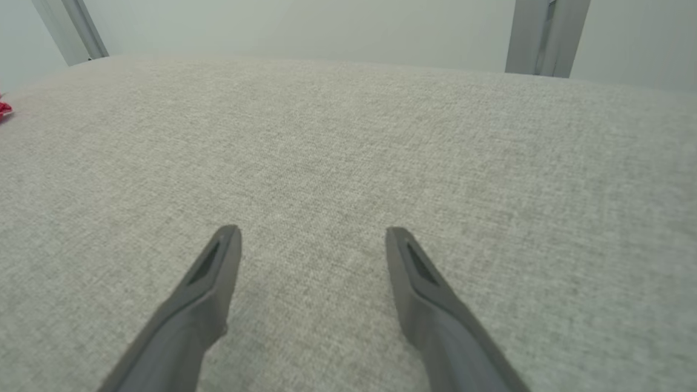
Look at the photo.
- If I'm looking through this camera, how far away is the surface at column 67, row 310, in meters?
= 0.108
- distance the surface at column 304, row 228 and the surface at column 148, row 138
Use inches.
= 4.9
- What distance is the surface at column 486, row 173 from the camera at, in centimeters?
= 14.3
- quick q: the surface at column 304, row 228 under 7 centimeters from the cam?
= No.
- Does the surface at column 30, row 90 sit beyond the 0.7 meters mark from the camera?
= No.
